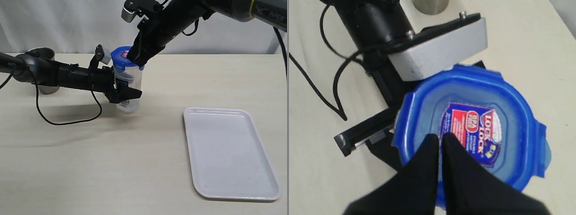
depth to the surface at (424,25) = 15in
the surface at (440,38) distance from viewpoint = 5in
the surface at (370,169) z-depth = 12in
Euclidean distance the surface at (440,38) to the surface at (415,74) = 1in
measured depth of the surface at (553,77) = 14in
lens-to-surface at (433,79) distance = 6in
